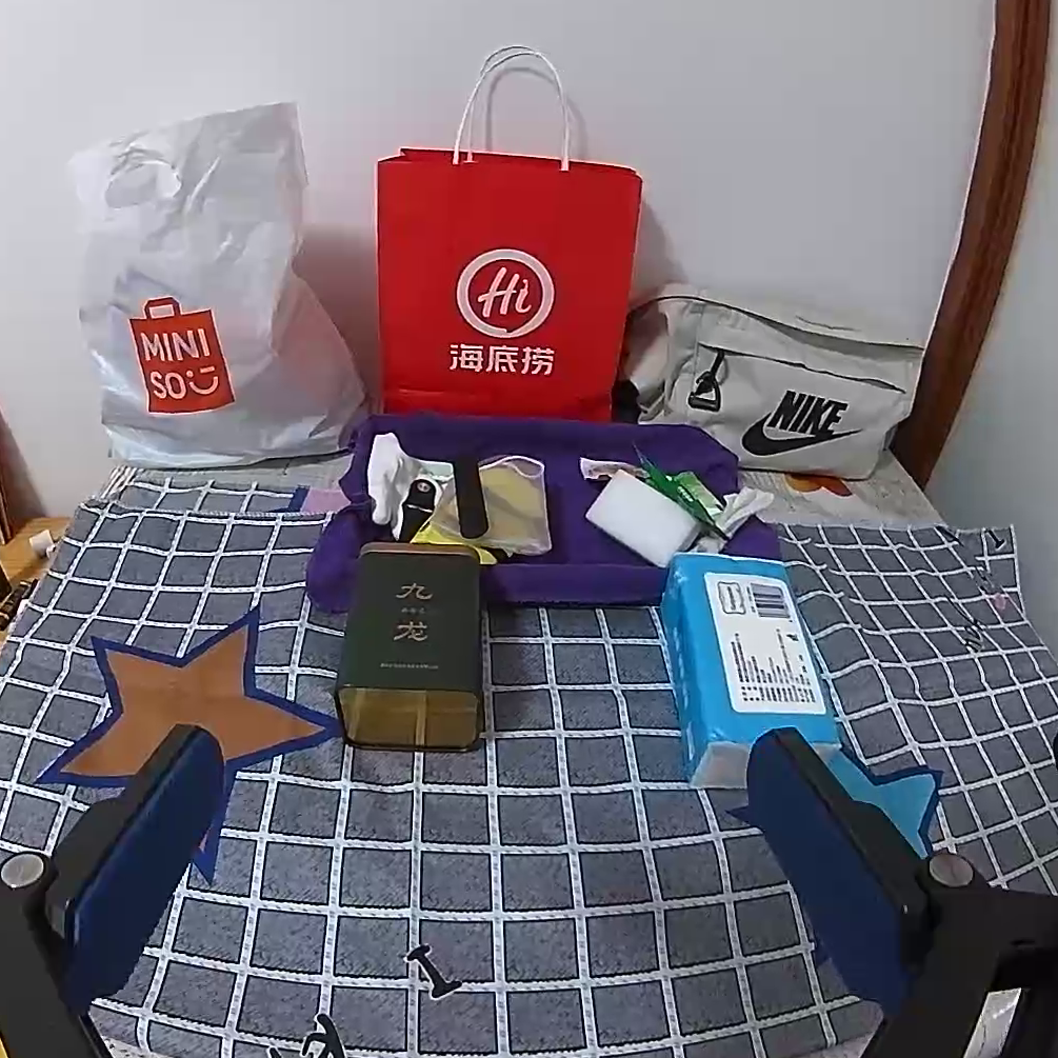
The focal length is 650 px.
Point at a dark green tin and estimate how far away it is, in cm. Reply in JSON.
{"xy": [408, 652], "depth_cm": 35.0}
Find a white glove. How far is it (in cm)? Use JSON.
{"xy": [388, 466], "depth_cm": 51.0}
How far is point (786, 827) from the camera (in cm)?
9.4
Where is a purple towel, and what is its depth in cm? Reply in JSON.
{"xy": [553, 564], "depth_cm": 45.2}
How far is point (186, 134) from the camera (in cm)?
35.4
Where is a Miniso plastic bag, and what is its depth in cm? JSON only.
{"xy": [200, 313], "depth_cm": 44.3}
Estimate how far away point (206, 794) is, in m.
0.100
